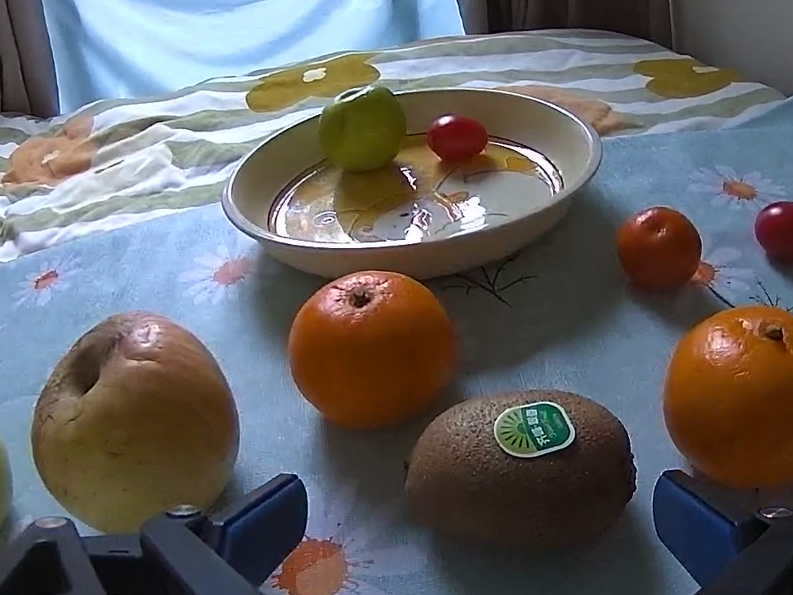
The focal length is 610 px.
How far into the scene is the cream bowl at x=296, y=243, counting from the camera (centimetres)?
roughly 24.3 centimetres
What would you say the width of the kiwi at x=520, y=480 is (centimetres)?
roughly 4.4 centimetres
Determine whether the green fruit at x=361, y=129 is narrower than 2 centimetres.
no
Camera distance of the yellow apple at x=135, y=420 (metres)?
roughly 0.147 metres
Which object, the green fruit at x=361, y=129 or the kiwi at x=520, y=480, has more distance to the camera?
the green fruit
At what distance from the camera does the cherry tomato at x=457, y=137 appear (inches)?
roughly 13.4 inches
